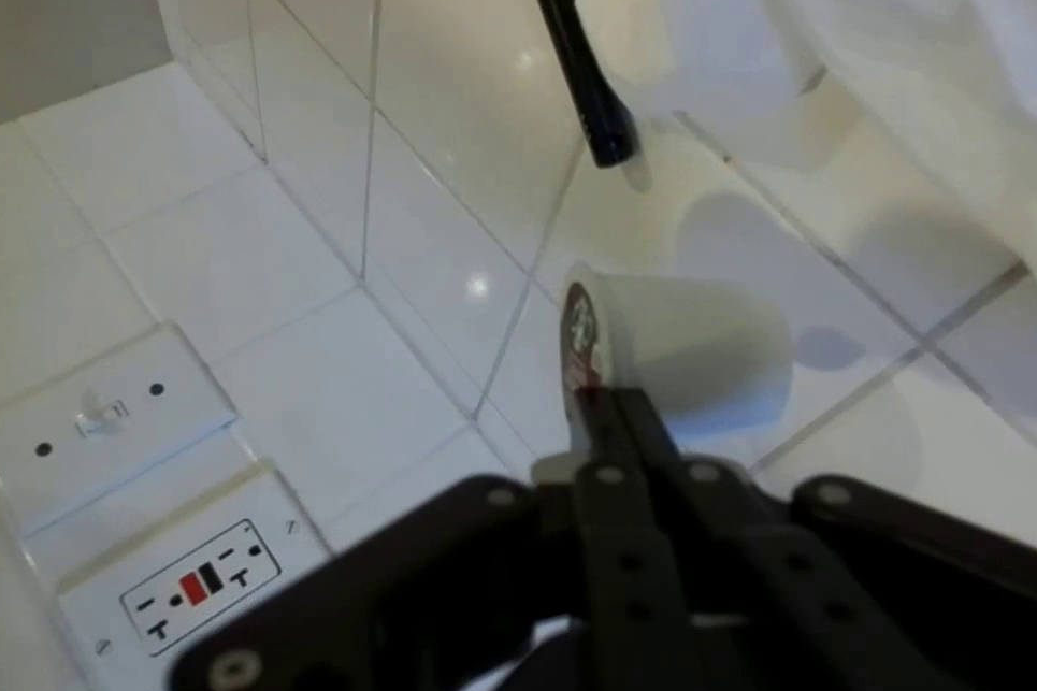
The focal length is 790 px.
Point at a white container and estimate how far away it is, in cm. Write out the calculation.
Location: (678, 337)
Edges: (561, 344), (791, 373)
Size in the image = √((791 - 561)² + (373 - 344)²) = 232 px
Physical size ≈ 5.3 cm
Distance = focal length × physical size / size in the image = 790 × 5.3 / 232 = 18.0 cm
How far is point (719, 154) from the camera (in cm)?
20.9
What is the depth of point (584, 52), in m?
0.213
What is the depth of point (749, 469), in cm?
26.4
